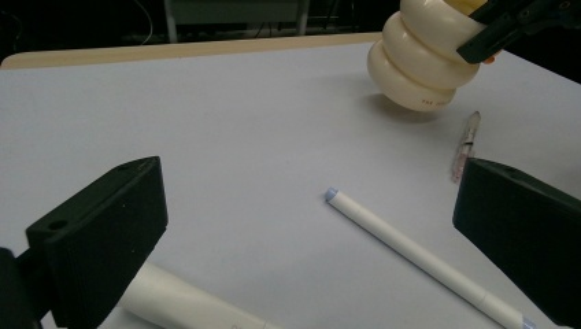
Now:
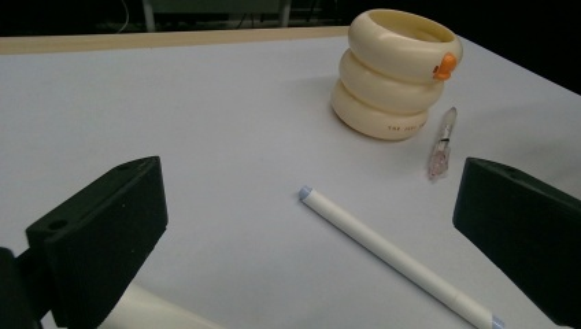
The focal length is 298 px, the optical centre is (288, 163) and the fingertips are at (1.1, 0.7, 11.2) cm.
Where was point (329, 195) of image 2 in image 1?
[355, 196]
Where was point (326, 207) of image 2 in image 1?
[352, 208]
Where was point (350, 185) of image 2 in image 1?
[375, 187]
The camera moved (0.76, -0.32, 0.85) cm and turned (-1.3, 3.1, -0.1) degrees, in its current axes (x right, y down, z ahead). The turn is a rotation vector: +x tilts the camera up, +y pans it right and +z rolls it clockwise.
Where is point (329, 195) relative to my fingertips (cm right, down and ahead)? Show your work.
Match in image 1: (355, 196)
Lens distortion: small
With the camera's turn undone = (355, 196) rotated by (1.3, -3.1, 0.1) degrees = (338, 189)
Parallax in x = 338 - 329 = 9 px, too small to triangulate
Depth by eye ≈ 23.0 cm
Right of the camera = (x - centre x) · depth / focal length = (329 - 288) · 23.0 / 298 = 3.2 cm
Down from the camera = (y - centre y) · depth / focal length = (195 - 163) · 23.0 / 298 = 2.5 cm
Offset = (right, down, depth) - fingertips = (3.2, 2.5, 23.0) - (1.1, 0.7, 11.2) = (2.1, 1.8, 11.8) cm
Between the fingers? no
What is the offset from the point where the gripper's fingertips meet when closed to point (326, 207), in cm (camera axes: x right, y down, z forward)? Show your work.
Match in image 1: (352, 208)
Lens distortion: small
With the camera's turn undone = (352, 208) rotated by (1.3, -3.1, 0.1) degrees = (335, 201)
Parallax in x = 335 - 326 = 9 px, too small to triangulate
Depth by eye ≈ 21.3 cm
Right of the camera = (x - centre x) · depth / focal length = (326 - 288) · 21.3 / 298 = 2.7 cm
Down from the camera = (y - centre y) · depth / focal length = (207 - 163) · 21.3 / 298 = 3.1 cm
Offset = (right, down, depth) - fingertips = (2.7, 3.1, 21.3) - (1.1, 0.7, 11.2) = (1.6, 2.4, 10.1) cm
Between the fingers? no
